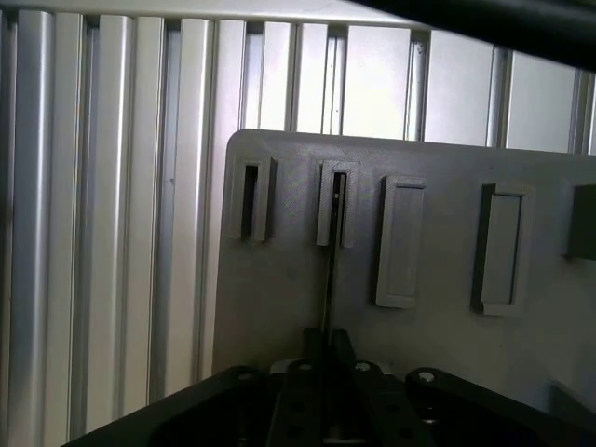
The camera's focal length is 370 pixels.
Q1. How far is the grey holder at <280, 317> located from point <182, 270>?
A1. 5.4 cm.

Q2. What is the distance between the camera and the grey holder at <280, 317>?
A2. 17.3 cm.

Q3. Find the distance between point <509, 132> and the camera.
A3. 17.4 cm.

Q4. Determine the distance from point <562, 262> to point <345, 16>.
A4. 15.4 cm.

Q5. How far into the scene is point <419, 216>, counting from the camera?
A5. 16.0 cm.

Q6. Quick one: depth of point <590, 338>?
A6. 16.9 cm.

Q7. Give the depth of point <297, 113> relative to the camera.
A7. 17.7 cm.

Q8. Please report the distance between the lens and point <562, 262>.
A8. 16.8 cm.

